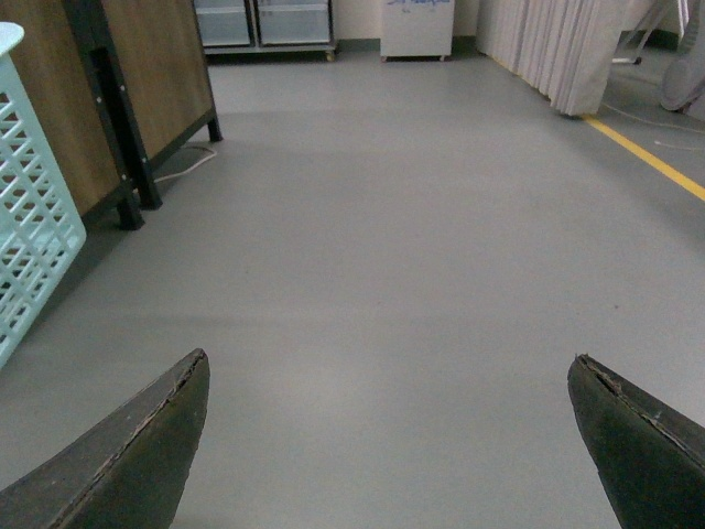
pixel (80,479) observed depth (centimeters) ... 6.2
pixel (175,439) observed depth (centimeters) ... 8.2
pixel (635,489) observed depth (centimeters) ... 7.9
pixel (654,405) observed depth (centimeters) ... 7.9
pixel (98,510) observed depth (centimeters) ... 6.3
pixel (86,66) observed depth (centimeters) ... 104.0
